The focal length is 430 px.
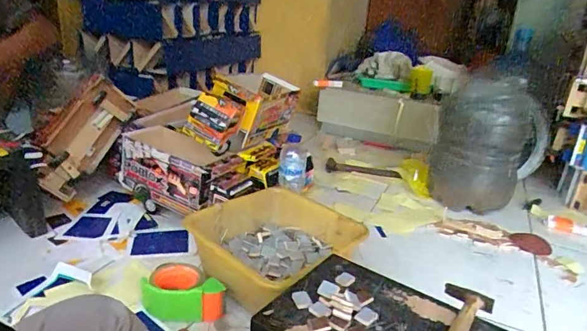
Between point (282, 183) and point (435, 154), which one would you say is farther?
point (435, 154)

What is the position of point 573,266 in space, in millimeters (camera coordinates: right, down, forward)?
(632, 228, 971)

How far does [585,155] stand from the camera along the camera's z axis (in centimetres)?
126.9

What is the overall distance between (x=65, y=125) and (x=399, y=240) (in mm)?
945

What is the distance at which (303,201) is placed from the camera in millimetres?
902

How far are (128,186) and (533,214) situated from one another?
1119 mm

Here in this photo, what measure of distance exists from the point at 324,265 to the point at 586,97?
1.040 metres

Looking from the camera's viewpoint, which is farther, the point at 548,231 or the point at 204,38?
the point at 204,38

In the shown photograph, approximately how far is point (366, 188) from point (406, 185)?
0.421 feet

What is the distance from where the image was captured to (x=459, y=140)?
119.1cm

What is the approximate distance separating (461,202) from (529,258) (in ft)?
0.864

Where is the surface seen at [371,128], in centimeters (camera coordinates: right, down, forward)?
(30.6, -14.4, 167.4)

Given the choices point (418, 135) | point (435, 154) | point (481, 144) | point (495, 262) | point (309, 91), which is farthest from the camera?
point (309, 91)

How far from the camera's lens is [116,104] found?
1.143 m

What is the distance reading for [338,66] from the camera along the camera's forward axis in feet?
6.453

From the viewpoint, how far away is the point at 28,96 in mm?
1237

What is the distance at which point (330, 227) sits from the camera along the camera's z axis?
857 millimetres

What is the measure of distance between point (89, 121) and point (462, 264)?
100.1cm

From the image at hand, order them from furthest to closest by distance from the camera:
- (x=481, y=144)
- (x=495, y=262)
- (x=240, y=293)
(x=481, y=144) > (x=495, y=262) > (x=240, y=293)

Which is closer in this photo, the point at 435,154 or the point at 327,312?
the point at 327,312

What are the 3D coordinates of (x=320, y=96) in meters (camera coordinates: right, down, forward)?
(0.108, -0.278, 1.735)

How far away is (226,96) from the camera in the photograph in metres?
0.961

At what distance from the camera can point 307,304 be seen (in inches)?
22.82
